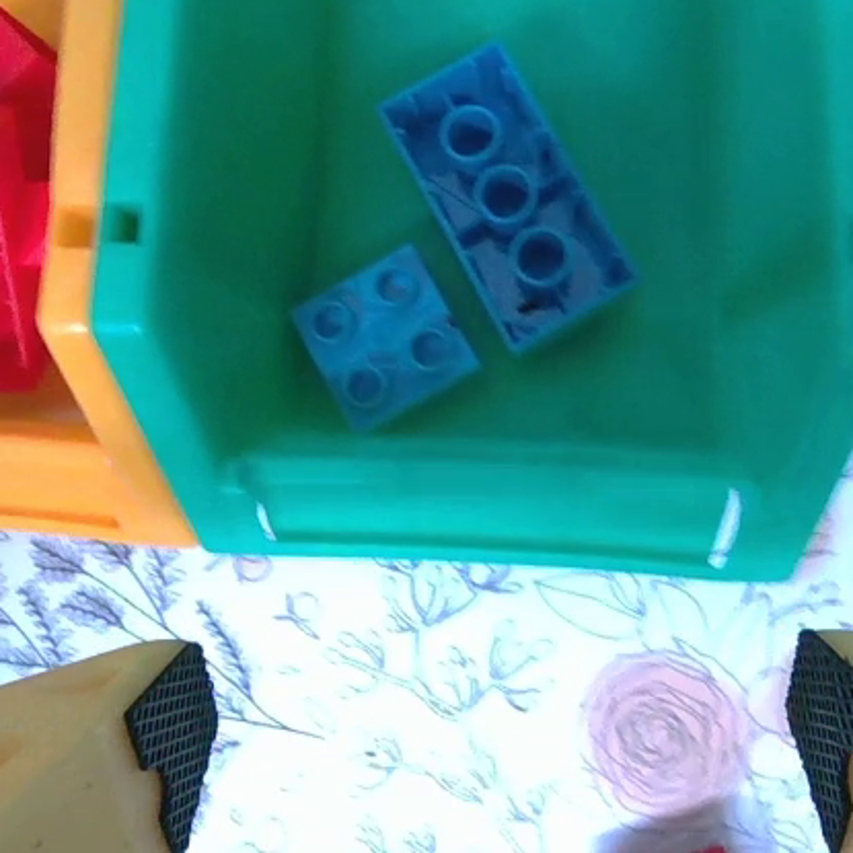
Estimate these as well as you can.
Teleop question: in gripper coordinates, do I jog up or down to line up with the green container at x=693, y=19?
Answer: up
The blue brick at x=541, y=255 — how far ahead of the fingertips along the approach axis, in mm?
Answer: about 102 millimeters
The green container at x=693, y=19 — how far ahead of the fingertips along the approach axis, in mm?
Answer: about 146 millimeters
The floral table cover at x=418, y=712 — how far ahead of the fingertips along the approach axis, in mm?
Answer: about 69 millimeters
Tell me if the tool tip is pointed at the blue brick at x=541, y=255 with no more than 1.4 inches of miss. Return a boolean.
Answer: true
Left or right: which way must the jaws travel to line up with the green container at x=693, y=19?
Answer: right
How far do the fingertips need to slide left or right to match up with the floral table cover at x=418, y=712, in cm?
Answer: left: 1.8 centimeters
